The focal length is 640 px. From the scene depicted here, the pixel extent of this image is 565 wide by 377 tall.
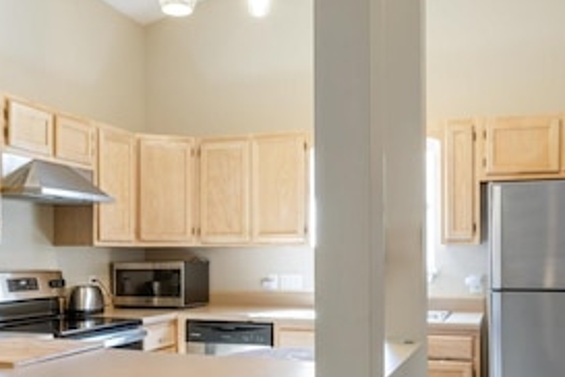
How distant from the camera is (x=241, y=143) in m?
4.57

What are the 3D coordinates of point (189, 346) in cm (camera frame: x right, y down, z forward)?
(-63, 108, 422)

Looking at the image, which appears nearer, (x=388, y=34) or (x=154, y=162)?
(x=388, y=34)

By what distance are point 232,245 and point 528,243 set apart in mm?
2054

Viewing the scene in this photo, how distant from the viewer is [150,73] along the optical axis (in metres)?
5.36

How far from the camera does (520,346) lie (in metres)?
3.37

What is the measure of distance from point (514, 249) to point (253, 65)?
2498mm

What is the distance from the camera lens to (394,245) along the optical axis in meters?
2.09

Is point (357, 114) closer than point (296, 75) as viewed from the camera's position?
Yes

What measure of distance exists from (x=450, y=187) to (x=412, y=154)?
206 cm

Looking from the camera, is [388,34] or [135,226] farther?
[135,226]

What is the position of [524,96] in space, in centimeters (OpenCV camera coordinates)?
(158, -58, 430)

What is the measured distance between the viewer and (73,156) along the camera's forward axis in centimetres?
392

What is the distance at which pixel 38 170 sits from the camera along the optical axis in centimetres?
341

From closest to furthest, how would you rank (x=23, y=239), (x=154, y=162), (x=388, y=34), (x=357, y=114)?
1. (x=357, y=114)
2. (x=388, y=34)
3. (x=23, y=239)
4. (x=154, y=162)

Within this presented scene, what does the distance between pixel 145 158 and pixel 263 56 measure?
120 centimetres

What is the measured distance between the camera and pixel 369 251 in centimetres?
138

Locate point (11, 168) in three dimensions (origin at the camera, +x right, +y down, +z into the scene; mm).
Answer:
(-1434, -91, 3415)

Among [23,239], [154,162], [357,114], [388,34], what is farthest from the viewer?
[154,162]

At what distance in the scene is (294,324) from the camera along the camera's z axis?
4.01 m

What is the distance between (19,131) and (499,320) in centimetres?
277

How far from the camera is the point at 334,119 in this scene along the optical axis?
1427 mm

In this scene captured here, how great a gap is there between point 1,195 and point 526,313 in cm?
284
